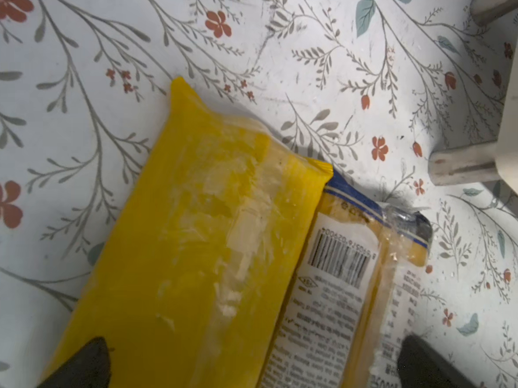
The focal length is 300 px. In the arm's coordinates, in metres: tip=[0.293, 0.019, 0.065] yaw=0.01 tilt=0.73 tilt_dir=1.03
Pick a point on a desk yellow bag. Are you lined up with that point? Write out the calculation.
Desk yellow bag: pixel (181, 298)
Spot straight below the gripper: (224, 332)
Offset right in the image ≈ -0.017 m
Offset up in the image ≈ 0.013 m
Image right, in the arm's axes = (cos(yaw), sin(yaw)) = (cos(0.01), sin(0.01)) = (1.000, 0.010)
Image up, in the arm's axes = (-sin(yaw), cos(yaw)) = (-0.010, 1.000)
Move = offset right × image right + offset up × image up = -0.017 × (1.000, 0.010) + 0.013 × (-0.010, 1.000) = (-0.017, 0.013) m
Target = tip + move = (0.293, 0.019) + (-0.017, 0.013) = (0.276, 0.032) m
Length of the move = √((-0.017)² + 0.013²) = 0.021 m
Lined up (within 0.02 m)? 0.021 ≥ 0.02, so no
